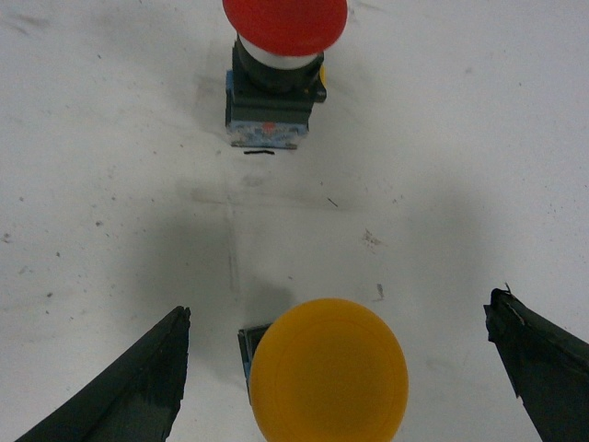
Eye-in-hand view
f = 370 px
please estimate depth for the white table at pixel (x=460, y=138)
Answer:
Roughly 21cm.
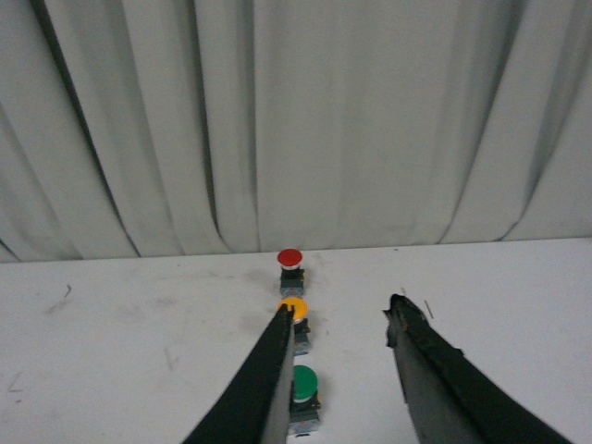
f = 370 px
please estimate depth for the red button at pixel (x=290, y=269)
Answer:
Roughly 55cm.
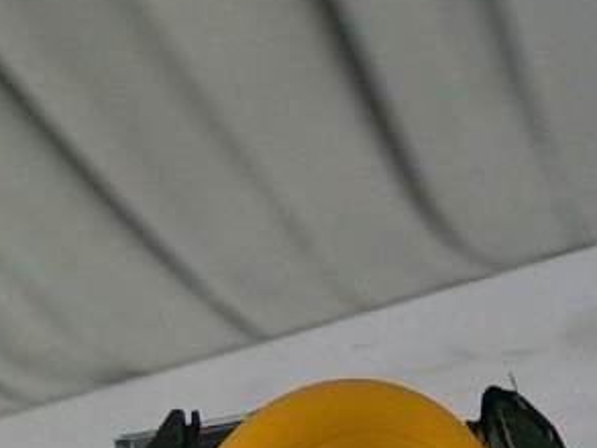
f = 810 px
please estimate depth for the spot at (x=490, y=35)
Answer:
Roughly 39cm.
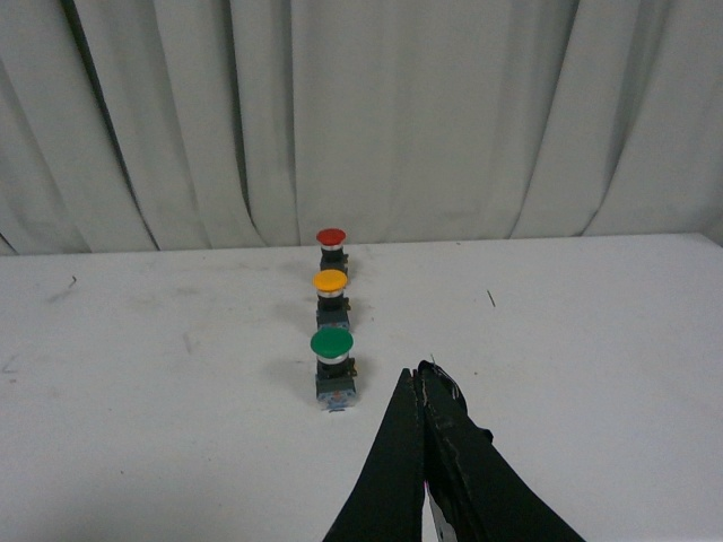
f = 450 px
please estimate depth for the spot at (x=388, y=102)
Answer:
Roughly 58cm.
